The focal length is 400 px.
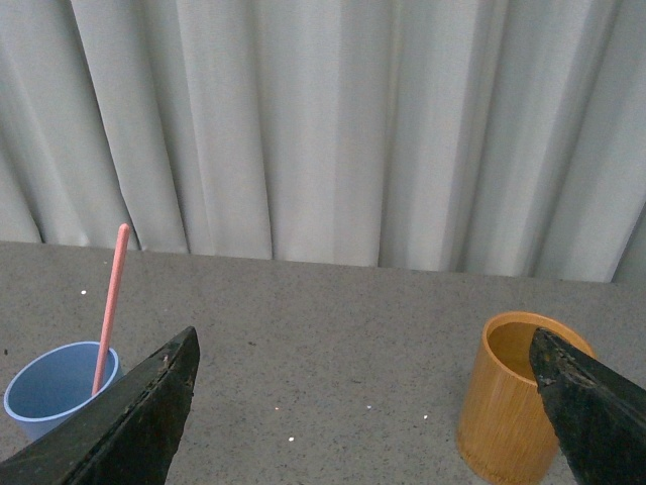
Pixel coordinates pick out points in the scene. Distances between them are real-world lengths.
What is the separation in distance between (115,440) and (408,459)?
0.356m

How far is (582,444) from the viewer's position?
0.269 ft

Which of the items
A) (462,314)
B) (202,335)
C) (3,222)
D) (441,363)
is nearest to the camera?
(441,363)

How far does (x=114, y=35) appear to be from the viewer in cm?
49.0

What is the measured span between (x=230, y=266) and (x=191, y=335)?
0.550 metres

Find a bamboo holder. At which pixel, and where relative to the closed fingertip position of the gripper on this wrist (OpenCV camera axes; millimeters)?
[514,399], offset (131, 88, 190)

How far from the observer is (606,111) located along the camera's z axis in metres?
0.521

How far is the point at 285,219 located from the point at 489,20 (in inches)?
14.81

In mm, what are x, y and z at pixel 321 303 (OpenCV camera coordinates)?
(-3, 77, 555)

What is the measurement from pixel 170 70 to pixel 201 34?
0.090 metres

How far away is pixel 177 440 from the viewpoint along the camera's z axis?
0.291 ft

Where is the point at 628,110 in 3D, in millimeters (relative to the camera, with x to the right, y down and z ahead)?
(387, -174, 505)

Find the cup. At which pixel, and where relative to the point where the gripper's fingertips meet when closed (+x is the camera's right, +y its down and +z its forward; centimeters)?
(56, 386), offset (-24.0, 9.8, 24.6)

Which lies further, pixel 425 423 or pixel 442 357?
pixel 442 357

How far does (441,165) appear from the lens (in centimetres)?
54.7

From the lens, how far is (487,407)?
31.5 cm

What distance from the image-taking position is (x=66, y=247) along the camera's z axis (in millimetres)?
686

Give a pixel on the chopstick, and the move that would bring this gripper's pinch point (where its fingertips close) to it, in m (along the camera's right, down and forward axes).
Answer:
[109, 304], offset (-0.186, 0.025, 0.231)

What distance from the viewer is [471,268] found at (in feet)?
2.134

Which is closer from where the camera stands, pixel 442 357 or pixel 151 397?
pixel 151 397
